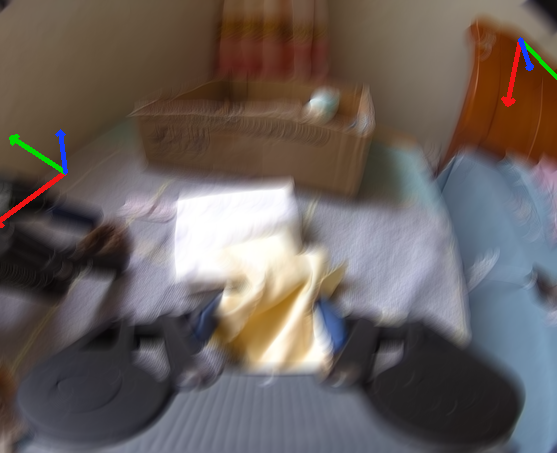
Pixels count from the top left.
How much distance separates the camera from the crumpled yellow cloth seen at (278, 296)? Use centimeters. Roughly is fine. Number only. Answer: 13
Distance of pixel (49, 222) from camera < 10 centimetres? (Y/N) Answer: N
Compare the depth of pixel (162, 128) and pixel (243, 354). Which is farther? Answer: pixel (162, 128)
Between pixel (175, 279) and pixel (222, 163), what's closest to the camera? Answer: pixel (175, 279)
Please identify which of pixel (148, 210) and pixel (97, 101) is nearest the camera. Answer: pixel (148, 210)
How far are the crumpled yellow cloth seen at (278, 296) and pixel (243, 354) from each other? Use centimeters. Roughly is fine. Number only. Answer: 4
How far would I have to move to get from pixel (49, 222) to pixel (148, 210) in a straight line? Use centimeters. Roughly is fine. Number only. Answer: 14
